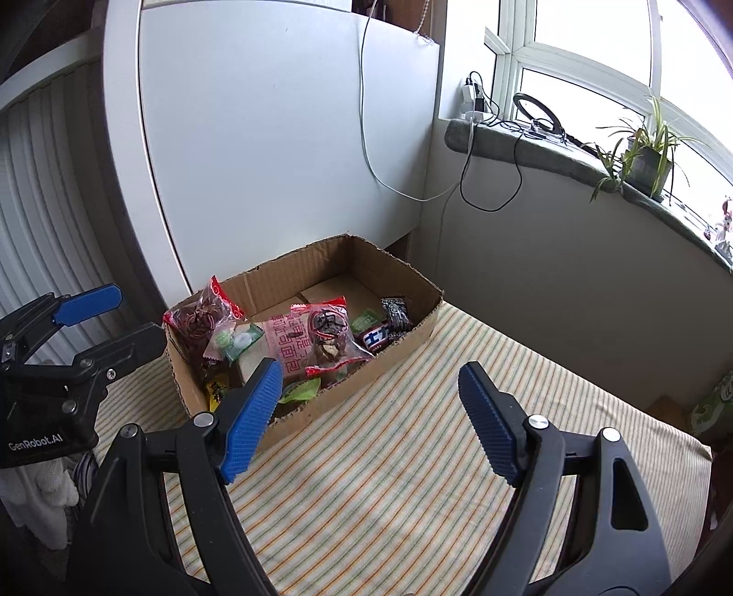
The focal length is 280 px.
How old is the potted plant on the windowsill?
Can't tell from the photo
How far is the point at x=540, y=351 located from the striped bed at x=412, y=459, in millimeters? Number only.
643
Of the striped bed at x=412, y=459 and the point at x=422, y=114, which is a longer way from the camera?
point at x=422, y=114
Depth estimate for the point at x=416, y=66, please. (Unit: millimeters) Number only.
449
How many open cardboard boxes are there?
Just one
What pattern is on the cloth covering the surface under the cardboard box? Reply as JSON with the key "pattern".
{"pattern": "stripes"}
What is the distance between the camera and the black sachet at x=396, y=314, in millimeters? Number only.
292
